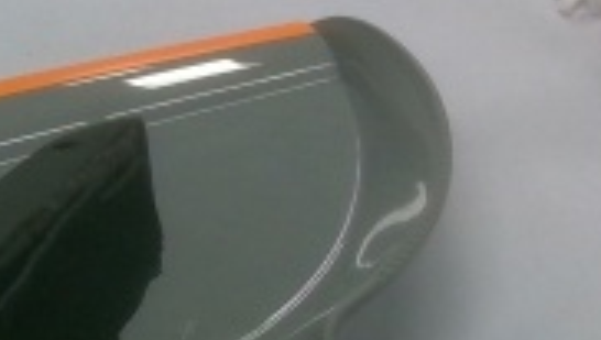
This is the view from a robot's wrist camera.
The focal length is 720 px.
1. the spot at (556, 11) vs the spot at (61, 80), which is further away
The spot at (556, 11), I'd say.
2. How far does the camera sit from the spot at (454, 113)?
The camera is 24.6 centimetres from the spot at (454, 113).
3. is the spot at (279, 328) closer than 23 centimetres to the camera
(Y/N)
Y.
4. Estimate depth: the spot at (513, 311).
Roughly 18.4 centimetres.
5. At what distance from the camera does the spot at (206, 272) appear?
Roughly 19.1 centimetres from the viewpoint.
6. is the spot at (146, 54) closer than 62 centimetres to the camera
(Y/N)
Y.
